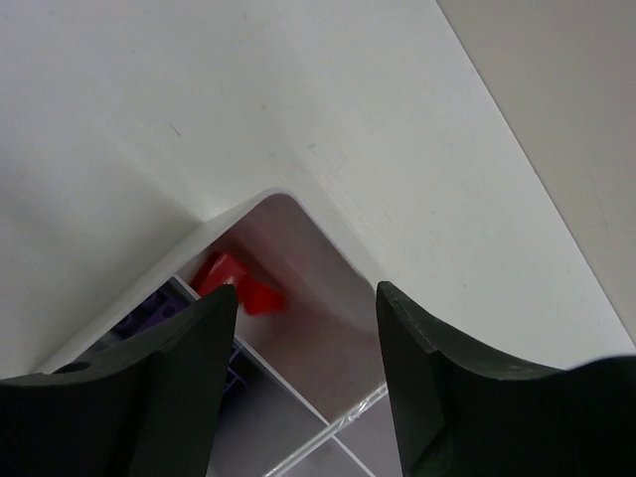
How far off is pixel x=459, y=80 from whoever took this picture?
14.6 inches.

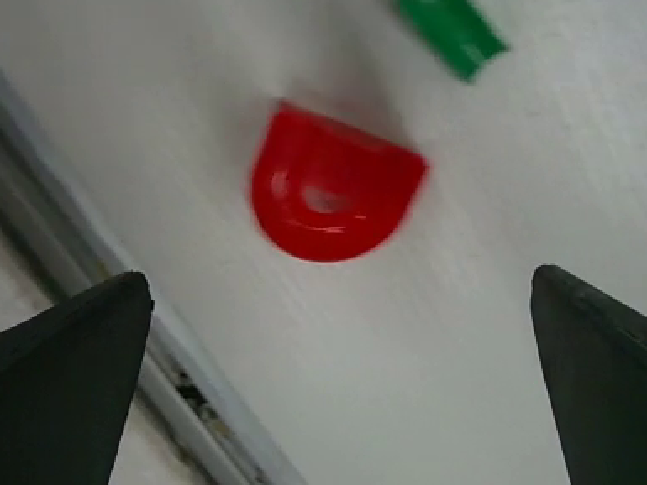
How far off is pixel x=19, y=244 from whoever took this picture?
8.5 inches.

